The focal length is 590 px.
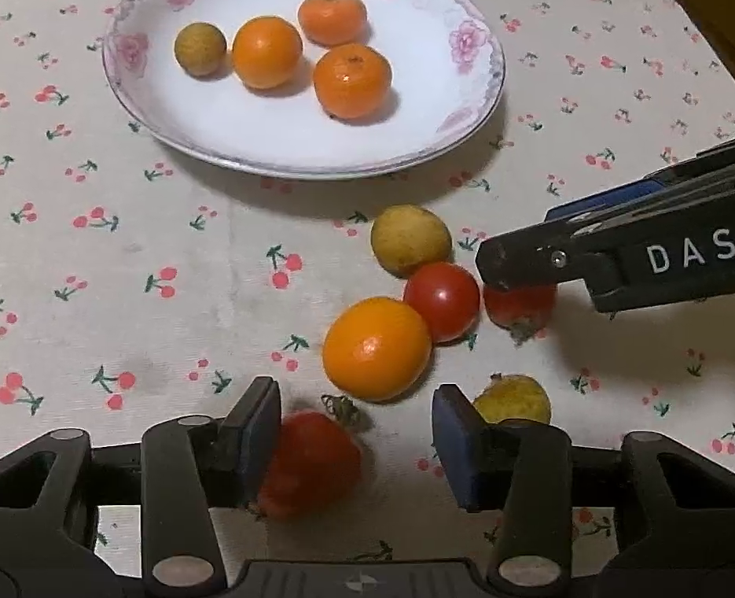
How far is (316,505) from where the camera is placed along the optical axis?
0.168 m

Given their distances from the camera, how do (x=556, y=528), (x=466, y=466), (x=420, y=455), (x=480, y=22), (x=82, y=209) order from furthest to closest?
(x=480, y=22)
(x=82, y=209)
(x=420, y=455)
(x=466, y=466)
(x=556, y=528)

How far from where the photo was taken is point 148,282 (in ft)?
0.699

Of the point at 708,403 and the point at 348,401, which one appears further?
the point at 708,403

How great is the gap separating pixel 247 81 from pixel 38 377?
0.515 feet

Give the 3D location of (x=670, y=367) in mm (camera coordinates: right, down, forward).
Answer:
(132, 31, 232)

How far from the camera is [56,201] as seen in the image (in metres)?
0.223

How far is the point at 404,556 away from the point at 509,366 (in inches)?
3.26

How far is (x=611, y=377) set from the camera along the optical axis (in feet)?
0.740

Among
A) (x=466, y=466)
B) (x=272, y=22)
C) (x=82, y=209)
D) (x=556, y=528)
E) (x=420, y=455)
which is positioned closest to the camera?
(x=556, y=528)

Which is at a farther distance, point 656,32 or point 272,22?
point 656,32

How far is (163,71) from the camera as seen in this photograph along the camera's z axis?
0.833 feet

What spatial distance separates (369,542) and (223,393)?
0.234ft

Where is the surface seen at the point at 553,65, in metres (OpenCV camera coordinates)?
(0.111, -0.137, 0.318)

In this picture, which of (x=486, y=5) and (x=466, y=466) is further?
(x=486, y=5)

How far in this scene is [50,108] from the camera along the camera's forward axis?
0.248m

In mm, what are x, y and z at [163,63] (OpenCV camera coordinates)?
(-99, -113, 256)

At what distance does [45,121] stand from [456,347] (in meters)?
0.215

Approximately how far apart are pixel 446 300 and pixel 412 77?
0.135 m

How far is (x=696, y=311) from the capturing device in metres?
0.248

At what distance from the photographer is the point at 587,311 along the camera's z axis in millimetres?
239

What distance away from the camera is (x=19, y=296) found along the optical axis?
200 mm

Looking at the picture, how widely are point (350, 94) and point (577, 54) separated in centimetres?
17.4
